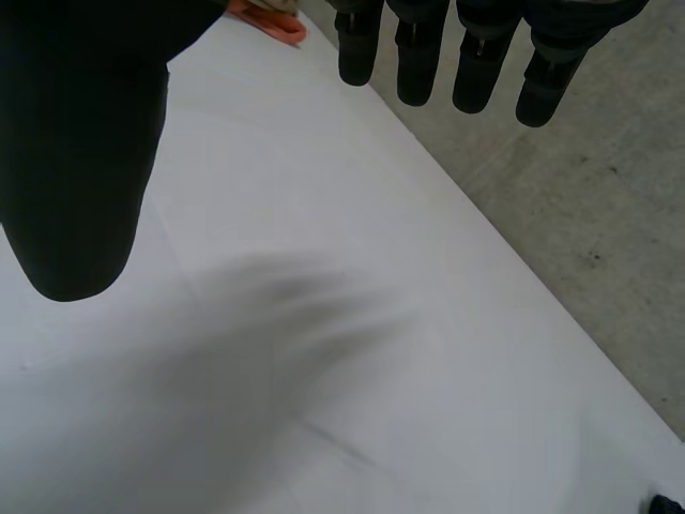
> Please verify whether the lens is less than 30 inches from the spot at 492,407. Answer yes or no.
yes
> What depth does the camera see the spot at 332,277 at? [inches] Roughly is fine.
Around 12 inches.
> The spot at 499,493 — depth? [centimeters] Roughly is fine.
Estimated at 25 centimeters.
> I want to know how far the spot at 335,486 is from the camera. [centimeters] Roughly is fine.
Roughly 19 centimeters.
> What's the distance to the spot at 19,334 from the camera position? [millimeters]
About 158 millimeters.
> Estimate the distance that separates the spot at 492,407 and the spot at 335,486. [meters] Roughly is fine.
~0.16 meters
